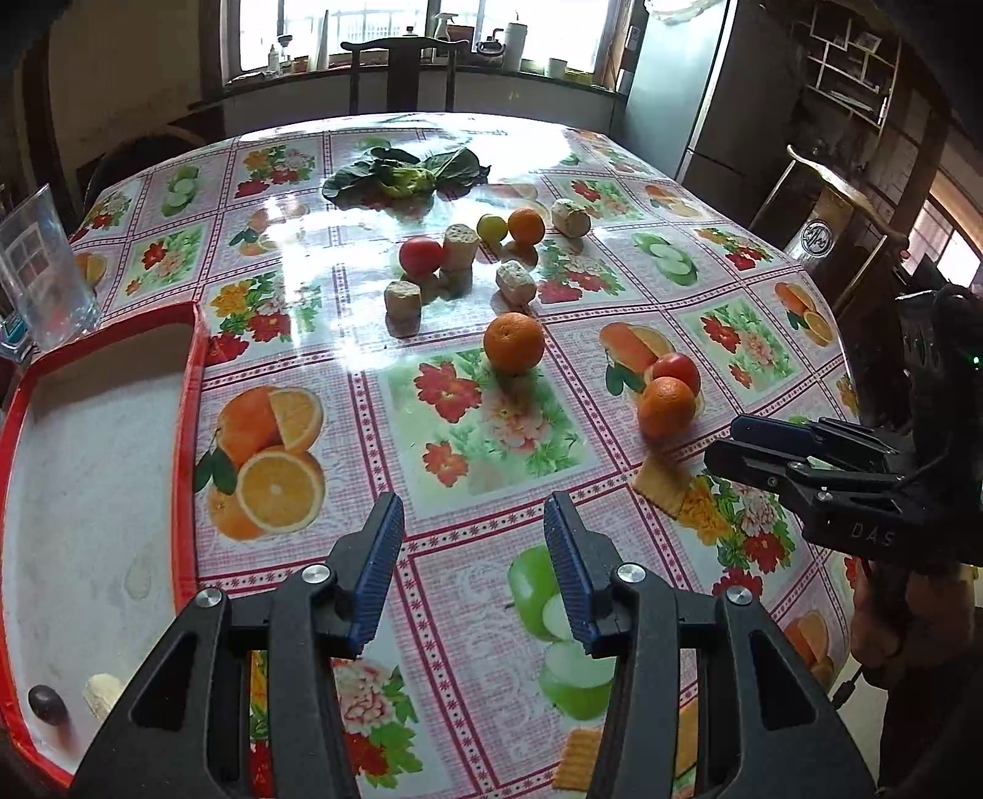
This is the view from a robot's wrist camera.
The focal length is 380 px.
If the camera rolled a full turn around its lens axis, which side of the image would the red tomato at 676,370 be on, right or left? right
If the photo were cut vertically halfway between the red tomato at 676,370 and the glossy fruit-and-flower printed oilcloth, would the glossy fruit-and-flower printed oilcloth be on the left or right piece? left
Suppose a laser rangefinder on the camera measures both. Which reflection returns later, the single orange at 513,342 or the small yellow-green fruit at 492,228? the small yellow-green fruit
